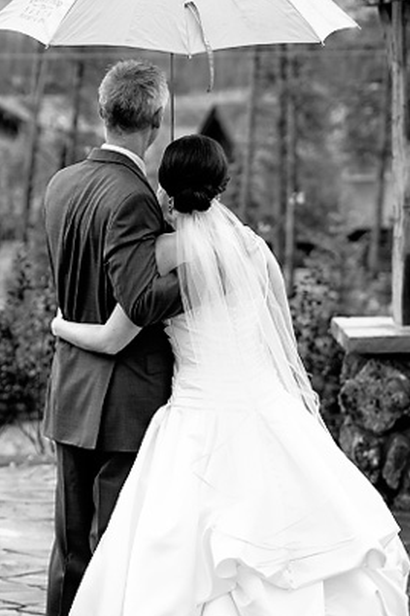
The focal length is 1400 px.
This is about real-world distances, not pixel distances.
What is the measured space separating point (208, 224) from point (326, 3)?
87cm

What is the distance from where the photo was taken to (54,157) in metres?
25.3

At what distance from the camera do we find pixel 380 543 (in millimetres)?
3862

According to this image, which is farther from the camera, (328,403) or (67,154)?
(67,154)

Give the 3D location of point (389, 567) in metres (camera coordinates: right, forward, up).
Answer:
(0.50, 3.88, -0.71)

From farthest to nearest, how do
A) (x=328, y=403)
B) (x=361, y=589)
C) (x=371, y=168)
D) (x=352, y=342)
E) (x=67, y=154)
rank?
(x=371, y=168) → (x=67, y=154) → (x=328, y=403) → (x=352, y=342) → (x=361, y=589)

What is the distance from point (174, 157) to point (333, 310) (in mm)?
7677

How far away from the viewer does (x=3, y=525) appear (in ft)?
21.9

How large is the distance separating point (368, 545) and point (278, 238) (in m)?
18.0

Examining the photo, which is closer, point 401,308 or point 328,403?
point 401,308

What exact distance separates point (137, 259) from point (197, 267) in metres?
0.17

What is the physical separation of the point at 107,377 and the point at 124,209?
1.60ft

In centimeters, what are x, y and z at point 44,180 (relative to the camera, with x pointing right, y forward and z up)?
(-284, 2479, 226)

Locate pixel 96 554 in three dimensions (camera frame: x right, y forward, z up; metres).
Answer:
(-0.30, 3.86, -0.67)

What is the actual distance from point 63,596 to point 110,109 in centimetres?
146

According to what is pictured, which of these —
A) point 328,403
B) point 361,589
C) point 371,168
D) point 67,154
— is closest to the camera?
point 361,589

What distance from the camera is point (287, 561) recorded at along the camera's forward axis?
373 cm

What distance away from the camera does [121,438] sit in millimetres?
4001

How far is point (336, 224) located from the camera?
2421cm

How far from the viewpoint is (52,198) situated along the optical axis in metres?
4.09

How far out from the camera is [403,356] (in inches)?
267

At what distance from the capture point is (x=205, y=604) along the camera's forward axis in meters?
3.68
